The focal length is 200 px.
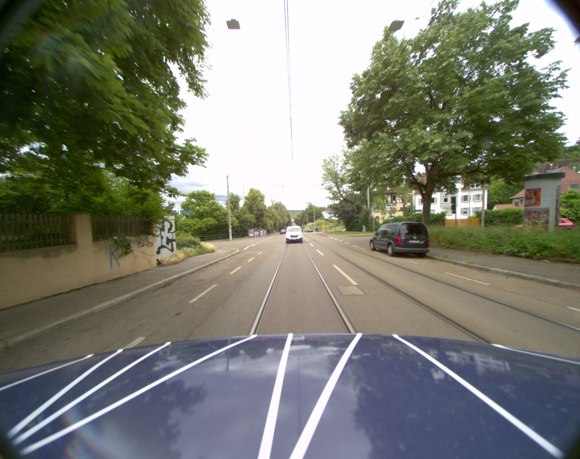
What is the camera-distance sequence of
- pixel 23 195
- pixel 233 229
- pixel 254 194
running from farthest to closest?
1. pixel 254 194
2. pixel 233 229
3. pixel 23 195

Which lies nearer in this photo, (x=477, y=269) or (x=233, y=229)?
(x=477, y=269)

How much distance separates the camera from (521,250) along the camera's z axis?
26.8 ft

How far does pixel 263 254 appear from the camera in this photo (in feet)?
46.0

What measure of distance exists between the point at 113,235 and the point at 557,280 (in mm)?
13683

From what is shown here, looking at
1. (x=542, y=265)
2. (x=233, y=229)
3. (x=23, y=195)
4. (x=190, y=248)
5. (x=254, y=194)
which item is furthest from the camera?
(x=254, y=194)

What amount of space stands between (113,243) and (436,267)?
477 inches

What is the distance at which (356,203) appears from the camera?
121 feet

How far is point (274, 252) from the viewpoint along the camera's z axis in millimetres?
14930

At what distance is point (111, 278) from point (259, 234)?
41.1 metres

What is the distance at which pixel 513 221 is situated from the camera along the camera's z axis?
21427 mm

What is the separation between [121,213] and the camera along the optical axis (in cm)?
787

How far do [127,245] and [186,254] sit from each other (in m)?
5.32

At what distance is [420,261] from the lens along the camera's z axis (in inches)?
397

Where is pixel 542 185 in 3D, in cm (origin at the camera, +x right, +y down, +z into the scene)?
(1468, -267, 1191)

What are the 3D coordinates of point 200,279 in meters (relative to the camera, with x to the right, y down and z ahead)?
(-3.48, 1.82, 7.81)

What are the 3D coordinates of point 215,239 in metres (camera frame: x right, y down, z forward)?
(-14.35, 1.45, 38.85)

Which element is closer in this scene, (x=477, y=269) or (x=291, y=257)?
(x=477, y=269)

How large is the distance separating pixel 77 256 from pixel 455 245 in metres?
16.3

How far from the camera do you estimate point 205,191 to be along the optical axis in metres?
36.5

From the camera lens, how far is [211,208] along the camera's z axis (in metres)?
41.2

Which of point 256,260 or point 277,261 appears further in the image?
point 256,260

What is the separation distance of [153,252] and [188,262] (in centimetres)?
290
